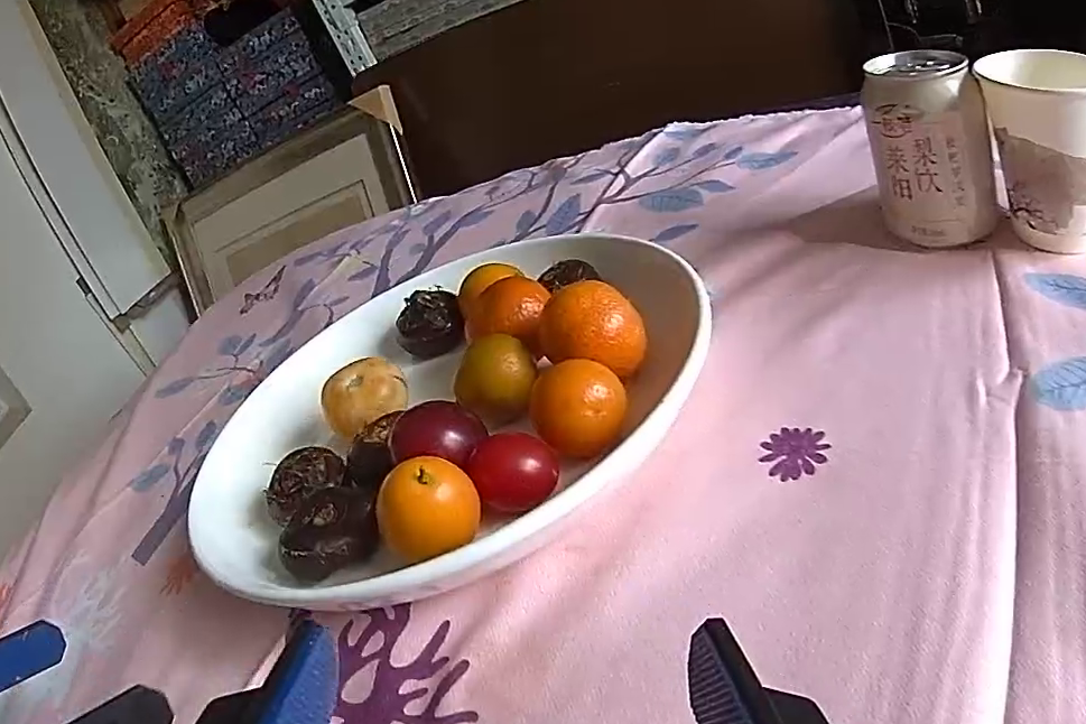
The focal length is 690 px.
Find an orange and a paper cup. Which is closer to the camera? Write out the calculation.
Orange: pixel (576, 398), depth: about 24.6 cm
Paper cup: pixel (1049, 100), depth: about 18.8 cm
Compare the depths: 18.8 < 24.6
Closer to the camera: paper cup
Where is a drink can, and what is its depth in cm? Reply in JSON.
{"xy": [925, 104], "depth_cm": 23.8}
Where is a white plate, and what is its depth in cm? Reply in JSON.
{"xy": [233, 535], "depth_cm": 30.0}
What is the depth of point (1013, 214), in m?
0.254
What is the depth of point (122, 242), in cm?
135.9
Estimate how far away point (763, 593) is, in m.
0.195
